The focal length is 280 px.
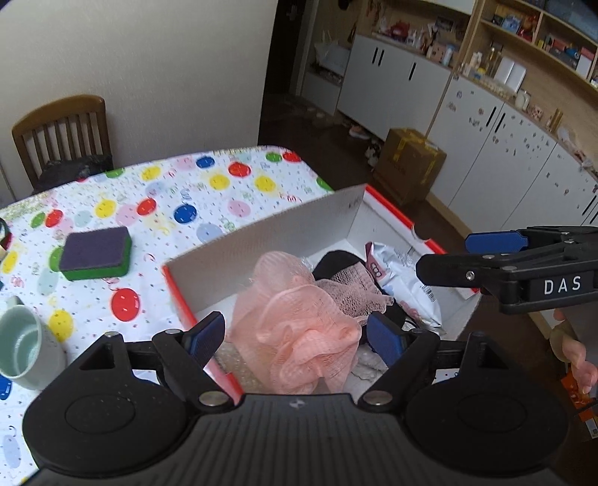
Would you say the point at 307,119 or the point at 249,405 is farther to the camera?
the point at 307,119

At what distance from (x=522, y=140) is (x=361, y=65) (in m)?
1.39

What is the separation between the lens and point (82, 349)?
9.34 inches

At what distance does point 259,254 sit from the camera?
1.013ft

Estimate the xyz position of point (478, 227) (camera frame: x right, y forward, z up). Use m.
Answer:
(1.184, 1.541, 0.139)

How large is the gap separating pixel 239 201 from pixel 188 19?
86.8 centimetres

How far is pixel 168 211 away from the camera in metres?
0.40

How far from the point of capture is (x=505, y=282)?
0.315 ft

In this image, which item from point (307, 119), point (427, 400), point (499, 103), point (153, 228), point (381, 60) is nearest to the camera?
point (427, 400)

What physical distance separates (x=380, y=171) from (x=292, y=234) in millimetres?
1696

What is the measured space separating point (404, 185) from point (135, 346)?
182.6 centimetres

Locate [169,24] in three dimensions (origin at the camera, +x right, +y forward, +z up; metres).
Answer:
(-0.460, 0.692, 0.812)

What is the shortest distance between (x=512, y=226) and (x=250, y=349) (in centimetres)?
176.5

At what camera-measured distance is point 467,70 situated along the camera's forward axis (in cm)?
125.9

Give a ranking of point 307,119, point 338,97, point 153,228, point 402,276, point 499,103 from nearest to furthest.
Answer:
point 402,276
point 153,228
point 499,103
point 338,97
point 307,119

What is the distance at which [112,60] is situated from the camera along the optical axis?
670 mm

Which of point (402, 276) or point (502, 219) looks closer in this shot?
point (402, 276)

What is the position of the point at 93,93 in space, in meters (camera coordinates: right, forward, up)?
(-0.754, 0.715, 0.577)

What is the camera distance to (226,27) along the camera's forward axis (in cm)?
81.4

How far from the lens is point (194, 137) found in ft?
3.69

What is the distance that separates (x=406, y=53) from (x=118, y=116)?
1.84 m

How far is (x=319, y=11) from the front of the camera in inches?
78.51

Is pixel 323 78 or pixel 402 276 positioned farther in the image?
pixel 323 78
